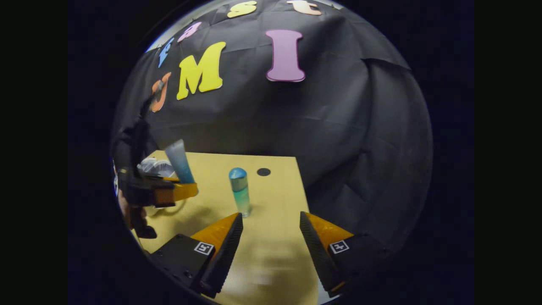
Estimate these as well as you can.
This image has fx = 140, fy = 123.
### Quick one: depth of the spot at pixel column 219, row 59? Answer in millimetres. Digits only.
476

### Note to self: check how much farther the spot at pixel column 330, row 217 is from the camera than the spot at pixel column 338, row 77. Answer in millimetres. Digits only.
459

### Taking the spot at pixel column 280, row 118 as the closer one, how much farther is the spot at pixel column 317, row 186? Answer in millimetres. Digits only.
216

